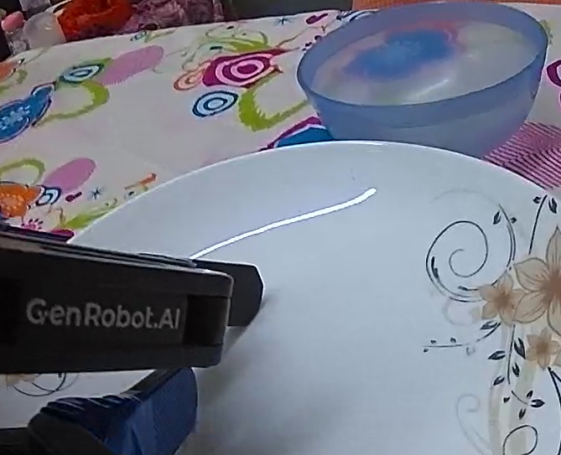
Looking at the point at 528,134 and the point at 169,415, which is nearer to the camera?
the point at 169,415

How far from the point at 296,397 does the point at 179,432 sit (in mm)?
40

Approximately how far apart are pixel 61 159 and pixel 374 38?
19.8 cm

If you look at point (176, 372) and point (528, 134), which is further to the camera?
point (528, 134)

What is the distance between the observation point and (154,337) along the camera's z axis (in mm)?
111

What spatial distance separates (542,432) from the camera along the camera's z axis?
0.400 ft

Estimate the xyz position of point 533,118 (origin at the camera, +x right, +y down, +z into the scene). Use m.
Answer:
(0.109, -0.048, 0.253)

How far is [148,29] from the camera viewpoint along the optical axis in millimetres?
1330

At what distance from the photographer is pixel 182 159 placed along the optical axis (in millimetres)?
311

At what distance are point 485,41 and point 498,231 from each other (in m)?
0.124

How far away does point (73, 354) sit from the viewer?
96mm

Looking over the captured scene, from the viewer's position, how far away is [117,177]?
12.56 inches

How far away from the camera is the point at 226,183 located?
0.205 meters

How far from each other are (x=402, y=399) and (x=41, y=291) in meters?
0.096

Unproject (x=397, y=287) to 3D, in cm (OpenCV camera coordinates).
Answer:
(3.3, 1.7, 17.5)

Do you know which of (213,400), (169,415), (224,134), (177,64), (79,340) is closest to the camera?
(79,340)

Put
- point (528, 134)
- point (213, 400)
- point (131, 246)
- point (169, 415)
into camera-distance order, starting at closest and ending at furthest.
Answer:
point (169, 415)
point (213, 400)
point (131, 246)
point (528, 134)

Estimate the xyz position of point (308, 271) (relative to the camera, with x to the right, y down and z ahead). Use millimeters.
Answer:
(8, 13, 189)

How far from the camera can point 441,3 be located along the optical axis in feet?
0.885

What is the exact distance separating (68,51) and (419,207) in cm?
45.0

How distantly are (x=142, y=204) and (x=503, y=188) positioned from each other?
112 millimetres

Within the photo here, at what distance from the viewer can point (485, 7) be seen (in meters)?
0.256
